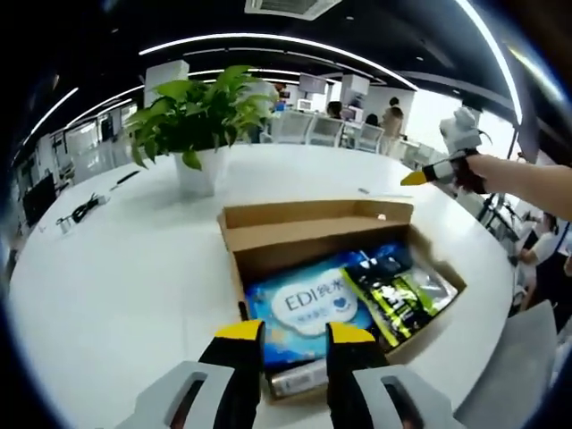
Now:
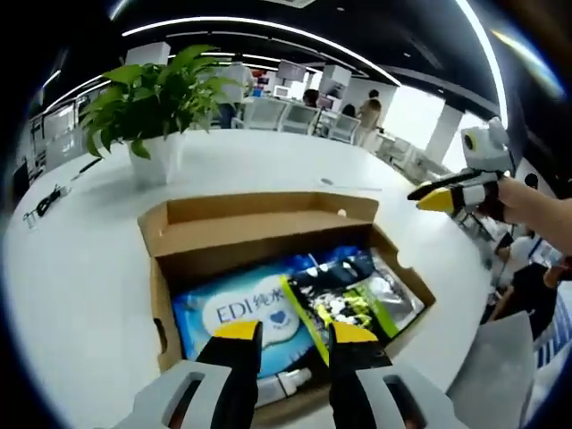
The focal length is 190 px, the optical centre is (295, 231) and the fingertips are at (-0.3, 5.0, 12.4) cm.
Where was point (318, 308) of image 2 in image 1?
[373, 293]
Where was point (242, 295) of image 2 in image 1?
[308, 285]
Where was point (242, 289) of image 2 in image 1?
[307, 280]
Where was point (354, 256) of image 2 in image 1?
[396, 252]
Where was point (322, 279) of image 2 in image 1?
[373, 270]
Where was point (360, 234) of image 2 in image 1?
[399, 233]
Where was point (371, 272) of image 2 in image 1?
[411, 264]
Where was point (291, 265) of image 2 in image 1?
[347, 260]
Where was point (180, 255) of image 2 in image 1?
[257, 249]
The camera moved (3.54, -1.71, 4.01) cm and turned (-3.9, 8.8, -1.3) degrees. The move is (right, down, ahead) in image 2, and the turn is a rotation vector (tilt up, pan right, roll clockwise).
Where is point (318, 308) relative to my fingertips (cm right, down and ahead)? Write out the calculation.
In image 1: (373, 293)
Lens distortion: small
Corrected for the turn = (373, 293) rotated by (3.9, -8.8, 1.3) degrees = (338, 278)
Disparity in y = 278 − 308 = -30 px
Pixels from centre = 278 − 231 = 47 px
Depth = (focal length × move down − pixels from centre × move ahead) ÷ disparity = (190 × (-1.71) − 47 × 4.01) ÷ (-30) = (-324.9 − 188.47) ÷ (-30) = -513.37 ÷ (-30) = 17.1 cm
Right of the camera ≈ 2.2 cm
Down from the camera ≈ 7.4 cm
From the fingertips = (right, down, depth) − fingertips = (2.2, 7.4, 17.1) − (-0.3, 5.0, 12.4) = (2.5, 2.4, 4.7) cm
Would closing now pinch that exact spot? no
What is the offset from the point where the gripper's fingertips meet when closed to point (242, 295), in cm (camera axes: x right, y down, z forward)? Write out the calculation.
In image 1: (308, 285)
Lens distortion: too large to triangulate
Depth by eye ≈ 18.9 cm
Right of the camera ≈ -5.6 cm
Down from the camera ≈ 6.9 cm
From the fingertips = (right, down, depth) − fingertips = (-5.6, 6.9, 18.9) − (-0.3, 5.0, 12.4) = (-5.3, 1.9, 6.5) cm
Would closing now pinch that exact spot? no
